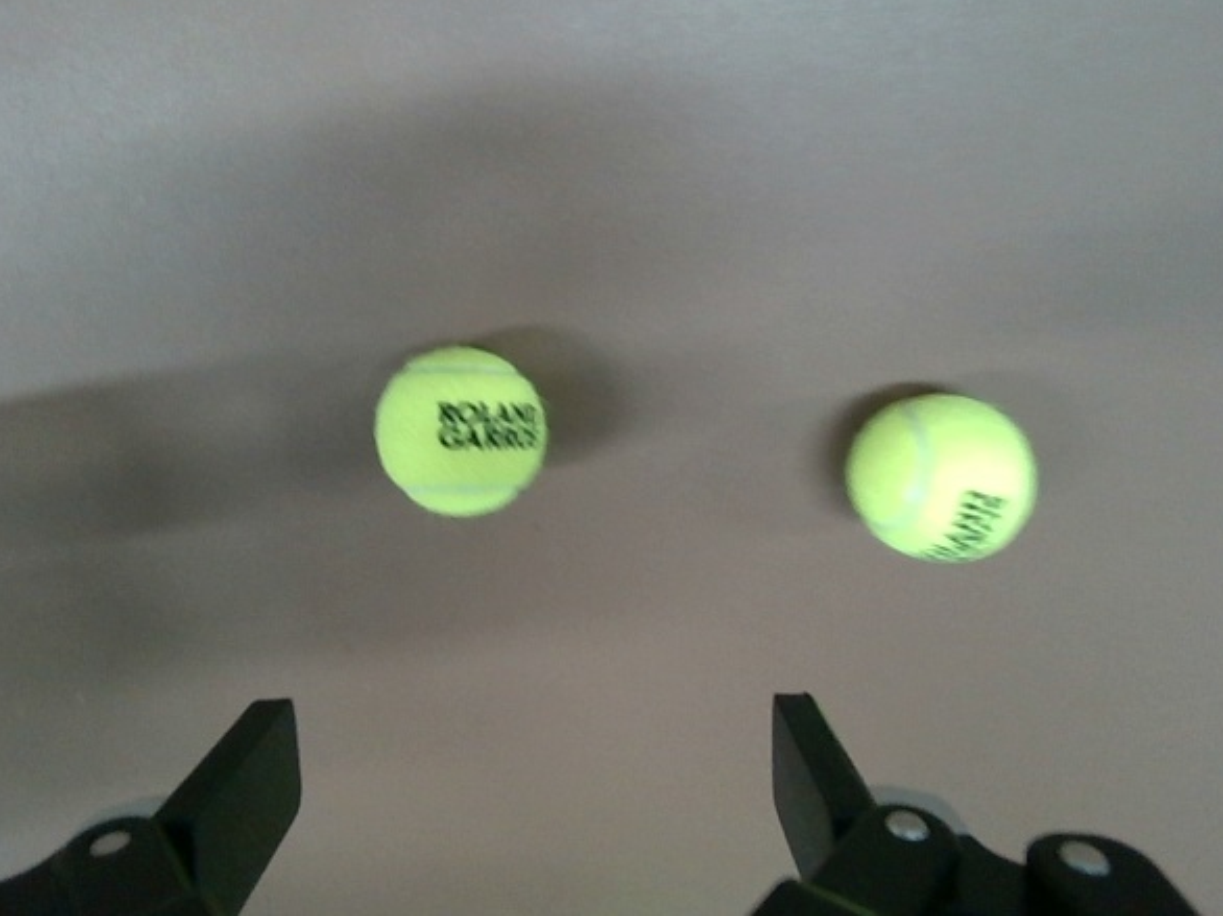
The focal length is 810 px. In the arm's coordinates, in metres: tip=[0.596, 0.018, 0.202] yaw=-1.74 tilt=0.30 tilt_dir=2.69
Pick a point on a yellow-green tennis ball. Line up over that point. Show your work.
Yellow-green tennis ball: at (940, 476)
Spot straight below the gripper: (600, 368)
Error right in the image ~ 0.131 m
Error up in the image ~ -0.021 m
Image right, in the arm's axes = (cos(yaw), sin(yaw)) = (cos(-1.74), sin(-1.74)) = (-0.168, -0.986)
Image up, in the arm's axes = (-sin(yaw), cos(yaw)) = (0.986, -0.168)
Move = error right * image right + error up * image up = 0.131 * (-0.168, -0.986) + (-0.021) * (0.986, -0.168) = (-0.043, -0.126) m
Target = tip + move = (0.596, 0.018) + (-0.043, -0.126) = (0.553, -0.108) m
Length of the move = sqrt((-0.043)**2 + (-0.126)**2) = 0.133 m
Lined up before moving (within 0.02 m)? 0.133 >= 0.02, so no
